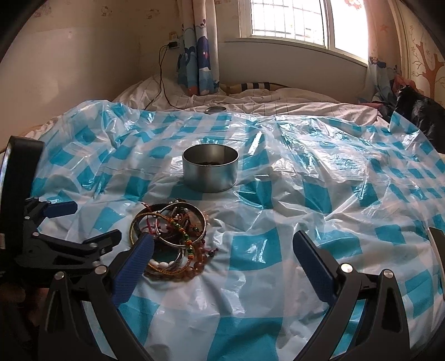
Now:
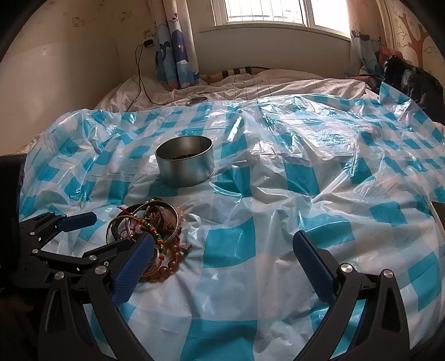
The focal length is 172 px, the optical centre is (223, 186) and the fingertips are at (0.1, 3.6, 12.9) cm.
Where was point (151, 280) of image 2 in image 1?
[174, 279]
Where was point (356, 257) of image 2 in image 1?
[363, 268]
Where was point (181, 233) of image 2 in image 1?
[205, 237]
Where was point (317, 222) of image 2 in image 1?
[331, 237]
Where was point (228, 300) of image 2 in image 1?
[256, 299]
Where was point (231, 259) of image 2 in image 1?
[256, 263]
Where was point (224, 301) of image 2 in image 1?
[252, 300]
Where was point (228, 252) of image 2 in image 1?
[254, 256]
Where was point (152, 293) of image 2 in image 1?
[177, 292]
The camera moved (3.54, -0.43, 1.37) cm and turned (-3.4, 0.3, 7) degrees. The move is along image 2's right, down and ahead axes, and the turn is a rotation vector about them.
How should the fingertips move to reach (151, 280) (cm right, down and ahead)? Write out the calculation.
In image 1: (174, 279)
Lens distortion: too large to triangulate
Estimated depth ≈ 14.6 cm
Right of the camera ≈ -7.4 cm
Down from the camera ≈ 9.7 cm
Offset = (right, down, depth) - fingertips = (-7.4, 9.7, 14.6) - (0.1, 3.6, 12.9) = (-7.5, 6.1, 1.7) cm
Would the fingertips close on that exact spot? no
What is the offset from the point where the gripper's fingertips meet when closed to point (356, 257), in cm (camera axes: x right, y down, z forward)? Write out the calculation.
In image 1: (363, 268)
Lens distortion: too large to triangulate
Estimated depth ≈ 11.5 cm
Right of the camera ≈ 12.7 cm
Down from the camera ≈ 6.8 cm
Offset = (right, down, depth) - fingertips = (12.7, 6.8, 11.5) - (0.1, 3.6, 12.9) = (12.6, 3.2, -1.4) cm
Would the fingertips close on that exact spot? no
